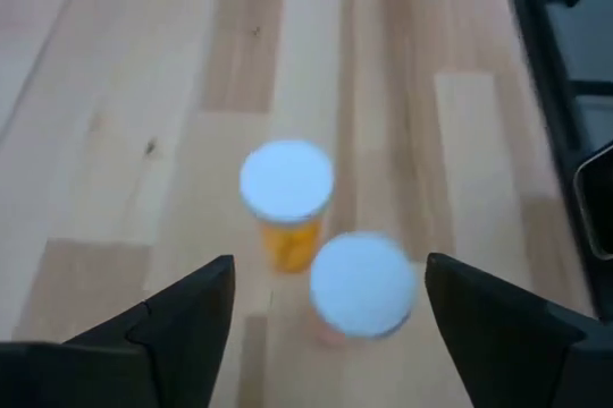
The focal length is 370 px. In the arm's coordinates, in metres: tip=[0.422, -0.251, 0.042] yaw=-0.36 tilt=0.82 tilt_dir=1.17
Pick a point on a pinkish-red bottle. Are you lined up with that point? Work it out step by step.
Pinkish-red bottle: at (361, 282)
Spot straight below the gripper: (330, 271)
Error right in the picture ≈ 0.006 m
Error up in the picture ≈ -0.007 m
Picture right, in the arm's axes = (cos(yaw), sin(yaw)) = (cos(-0.36), sin(-0.36)) = (0.936, -0.352)
Picture up, in the arm's axes = (-sin(yaw), cos(yaw)) = (0.352, 0.936)
Move = error right × picture right + error up × picture up = 0.006 × (0.936, -0.352) + (-0.007) × (0.352, 0.936) = (0.003, -0.009) m
New position = tip + move = (0.422, -0.251) + (0.003, -0.009) = (0.425, -0.260) m
Distance to move = √(0.003² + (-0.009)²) = 0.009 m
Lined up (within 0.02 m)? 0.009 < 0.02, so yes
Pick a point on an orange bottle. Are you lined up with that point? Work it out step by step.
Orange bottle: at (287, 194)
Spot straight below the gripper: (330, 271)
Error right in the picture ≈ -0.013 m
Error up in the picture ≈ 0.017 m
Picture right, in the arm's axes = (cos(yaw), sin(yaw)) = (cos(-0.36), sin(-0.36)) = (0.936, -0.352)
Picture up, in the arm's axes = (-sin(yaw), cos(yaw)) = (0.352, 0.936)
Move = error right × picture right + error up × picture up = -0.013 × (0.936, -0.352) + 0.017 × (0.352, 0.936) = (-0.006, 0.020) m
New position = tip + move = (0.422, -0.251) + (-0.006, 0.020) = (0.416, -0.231) m
Distance to move = √((-0.006)² + 0.020²) = 0.021 m
Lined up (within 0.02 m)? 0.021 ≥ 0.02, so no
